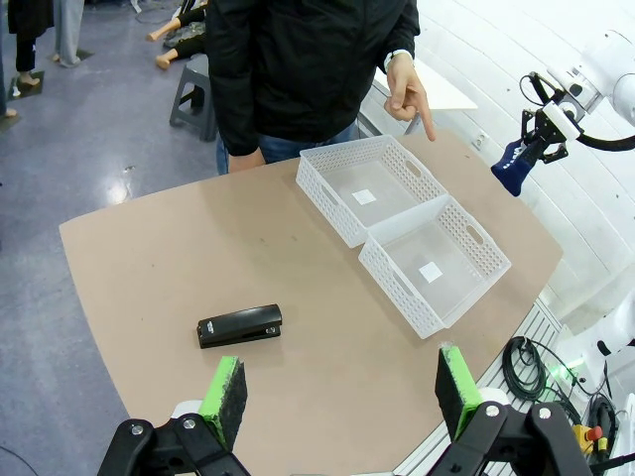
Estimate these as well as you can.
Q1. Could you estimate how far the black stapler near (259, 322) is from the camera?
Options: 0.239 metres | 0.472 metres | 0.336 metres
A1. 0.472 metres

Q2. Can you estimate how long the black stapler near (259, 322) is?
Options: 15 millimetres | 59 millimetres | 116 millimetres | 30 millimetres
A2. 116 millimetres

